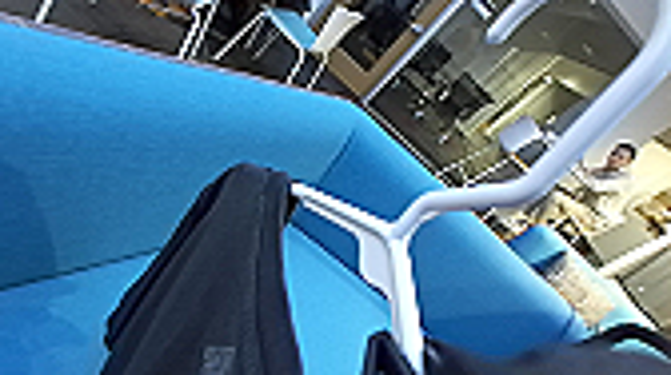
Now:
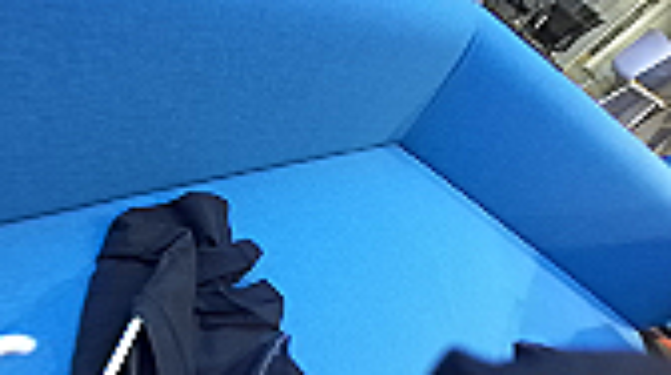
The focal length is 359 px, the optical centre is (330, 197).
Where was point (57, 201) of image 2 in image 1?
out of view
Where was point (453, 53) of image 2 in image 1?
[333, 148]
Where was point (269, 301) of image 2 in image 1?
out of view
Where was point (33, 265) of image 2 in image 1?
out of view
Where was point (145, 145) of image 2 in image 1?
out of view
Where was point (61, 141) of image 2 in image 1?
out of view
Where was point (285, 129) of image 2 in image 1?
[160, 220]
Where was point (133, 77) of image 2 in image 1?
out of view
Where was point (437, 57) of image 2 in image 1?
[317, 153]
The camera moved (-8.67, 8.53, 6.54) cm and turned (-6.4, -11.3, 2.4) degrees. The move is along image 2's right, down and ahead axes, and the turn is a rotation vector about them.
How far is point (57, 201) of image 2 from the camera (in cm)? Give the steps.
Same point in image 1: out of view, so can't triangulate
Estimated depth ≈ 40.3 cm
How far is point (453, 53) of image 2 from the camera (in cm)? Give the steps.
Same point in image 1: (333, 148)
Lens distortion: small
With the camera's turn undone = (333, 148) rotated by (6.4, 11.3, -2.4) degrees = (403, 103)
Disparity in x = 403 − 453 = -50 px
Pixels from centre = 403 − 330 = 73 px
Depth = (focal length × move right − pixels from centre × move ahead) / disparity = (359 × (-8.67) − 73 × 6.54) / (-50) = (-3112.53 − 477.42) / (-50) = -3589.95 / (-50) = 71.8 cm
